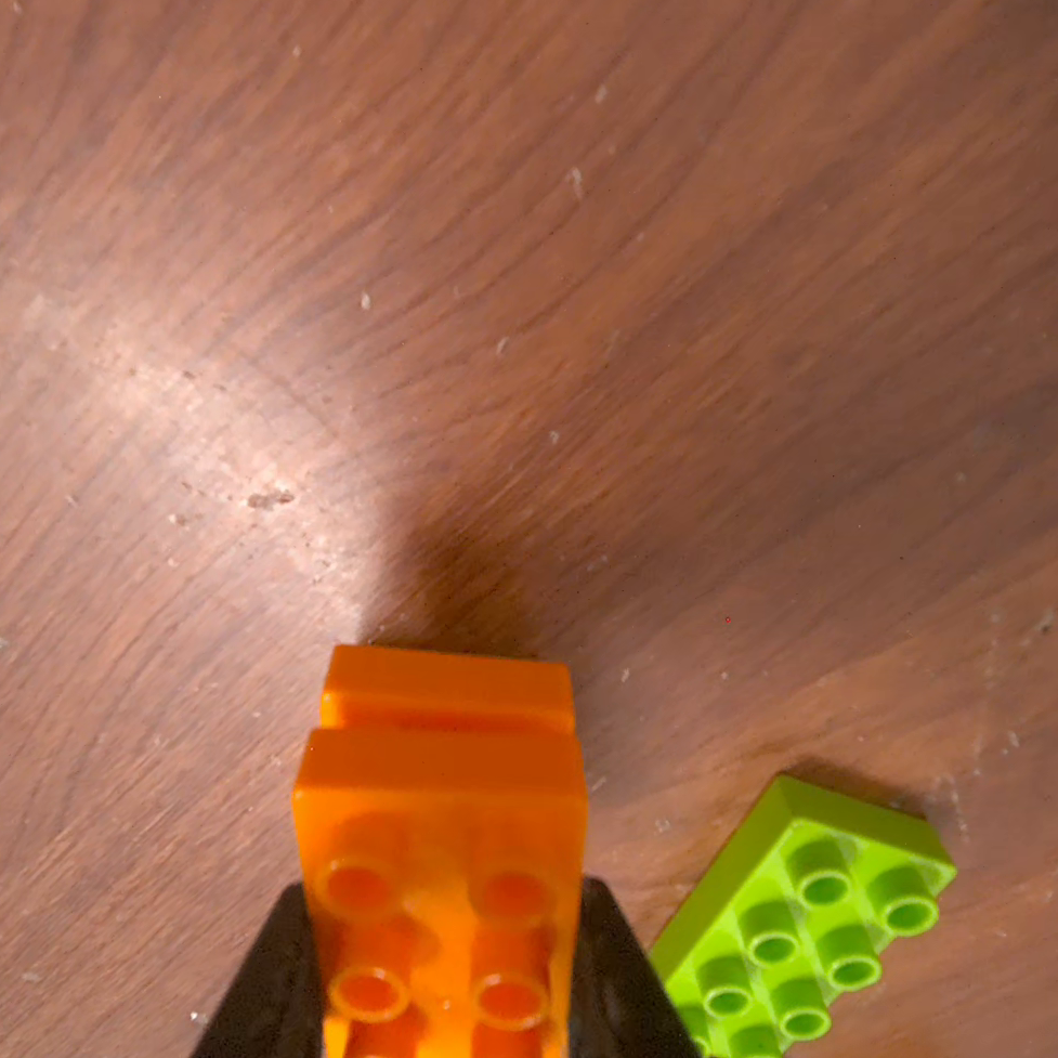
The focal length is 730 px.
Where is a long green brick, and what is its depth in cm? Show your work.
Position in the image: (831, 874)
Opposite edges: (725, 847), (864, 987)
Size in the image = √((864 - 725)² + (987 - 847)²) = 197 px
Real size ≈ 3.4 cm
Depth = focal length · real size / size in the image = 730 · 3.4 / 197 = 12.6 cm
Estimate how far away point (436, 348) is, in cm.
10.0
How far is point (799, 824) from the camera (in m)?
0.12
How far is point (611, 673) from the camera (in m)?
0.12
